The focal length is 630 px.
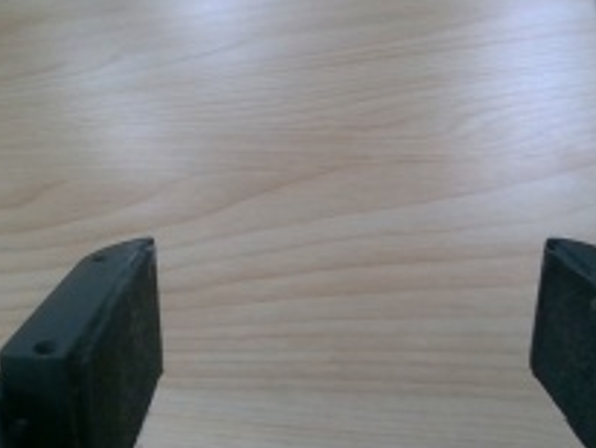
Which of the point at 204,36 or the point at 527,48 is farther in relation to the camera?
the point at 204,36

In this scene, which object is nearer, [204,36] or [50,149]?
[50,149]

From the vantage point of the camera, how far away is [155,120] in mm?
255

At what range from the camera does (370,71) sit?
0.243 metres

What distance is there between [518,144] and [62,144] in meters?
0.177

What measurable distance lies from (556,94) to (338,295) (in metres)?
0.103

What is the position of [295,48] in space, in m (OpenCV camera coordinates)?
(-0.001, -0.074, 0.271)

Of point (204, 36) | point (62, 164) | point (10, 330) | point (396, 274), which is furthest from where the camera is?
point (204, 36)

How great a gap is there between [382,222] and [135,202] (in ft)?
0.290

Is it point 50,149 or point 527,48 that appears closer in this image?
point 527,48

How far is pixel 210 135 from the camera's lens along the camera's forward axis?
23.7 cm

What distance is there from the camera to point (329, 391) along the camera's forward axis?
5.70 inches

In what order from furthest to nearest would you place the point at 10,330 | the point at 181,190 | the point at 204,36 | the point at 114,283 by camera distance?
1. the point at 204,36
2. the point at 181,190
3. the point at 10,330
4. the point at 114,283

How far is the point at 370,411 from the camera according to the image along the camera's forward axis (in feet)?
0.454

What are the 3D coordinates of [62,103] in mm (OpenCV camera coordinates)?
(-106, -54, 287)

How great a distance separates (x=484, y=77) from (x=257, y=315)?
120 millimetres

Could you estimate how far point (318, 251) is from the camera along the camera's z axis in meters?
0.179

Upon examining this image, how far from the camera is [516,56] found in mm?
228

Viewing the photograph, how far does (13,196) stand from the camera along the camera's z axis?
0.787 ft

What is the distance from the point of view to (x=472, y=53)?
0.770 feet

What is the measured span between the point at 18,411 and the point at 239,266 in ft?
0.377

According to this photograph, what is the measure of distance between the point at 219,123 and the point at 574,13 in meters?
0.140

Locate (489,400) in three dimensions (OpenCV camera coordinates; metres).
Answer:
(0.041, 0.038, 0.134)
